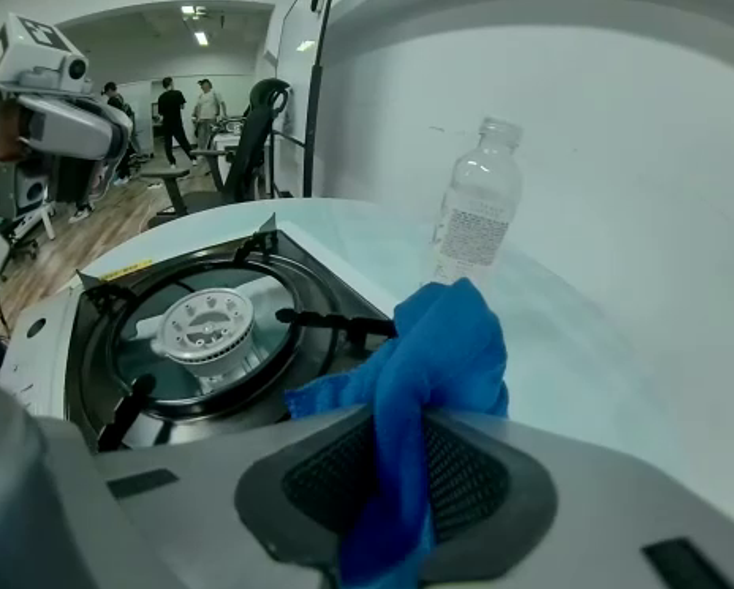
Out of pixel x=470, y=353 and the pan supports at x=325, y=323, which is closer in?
pixel x=470, y=353
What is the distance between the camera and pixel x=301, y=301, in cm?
~16.9 centimetres
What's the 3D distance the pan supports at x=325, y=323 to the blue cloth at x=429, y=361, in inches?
~2.7 inches
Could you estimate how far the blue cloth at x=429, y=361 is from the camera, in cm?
~10.3 centimetres
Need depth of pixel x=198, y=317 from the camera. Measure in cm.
~16.1 centimetres
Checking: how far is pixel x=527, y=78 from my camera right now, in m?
~0.364 metres
